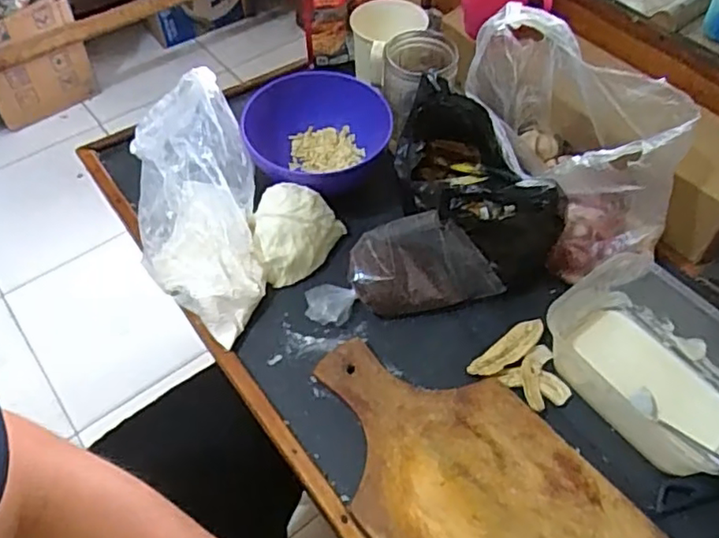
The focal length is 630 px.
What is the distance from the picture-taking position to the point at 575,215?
0.59m

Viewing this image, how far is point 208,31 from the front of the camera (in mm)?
1795

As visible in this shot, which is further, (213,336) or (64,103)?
(64,103)

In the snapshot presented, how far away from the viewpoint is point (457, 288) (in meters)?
0.57

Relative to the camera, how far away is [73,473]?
333mm

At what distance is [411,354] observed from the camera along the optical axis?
569mm

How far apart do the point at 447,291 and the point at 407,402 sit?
10.9 centimetres

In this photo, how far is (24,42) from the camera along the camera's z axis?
149.5cm

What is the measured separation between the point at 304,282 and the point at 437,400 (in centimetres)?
17.7

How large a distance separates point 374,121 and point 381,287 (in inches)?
8.29

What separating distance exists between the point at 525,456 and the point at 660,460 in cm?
10.3

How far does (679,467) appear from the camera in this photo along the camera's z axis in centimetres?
47.9

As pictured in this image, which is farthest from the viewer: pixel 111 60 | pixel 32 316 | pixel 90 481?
pixel 111 60

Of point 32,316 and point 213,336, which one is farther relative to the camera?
point 32,316

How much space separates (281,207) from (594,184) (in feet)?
0.91

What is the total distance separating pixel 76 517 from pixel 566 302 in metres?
0.39

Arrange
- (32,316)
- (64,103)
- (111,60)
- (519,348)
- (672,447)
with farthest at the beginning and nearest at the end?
(111,60) > (64,103) > (32,316) > (519,348) > (672,447)

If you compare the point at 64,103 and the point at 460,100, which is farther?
the point at 64,103

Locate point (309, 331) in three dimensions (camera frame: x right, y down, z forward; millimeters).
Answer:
(-46, 57, 581)

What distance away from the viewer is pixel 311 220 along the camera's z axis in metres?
0.59

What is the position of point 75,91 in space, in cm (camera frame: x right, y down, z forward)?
(-75.6, -47.2, 167.0)

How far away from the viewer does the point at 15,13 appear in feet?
4.81

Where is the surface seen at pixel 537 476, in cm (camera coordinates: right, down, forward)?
(13.9, 16.2, 49.0)
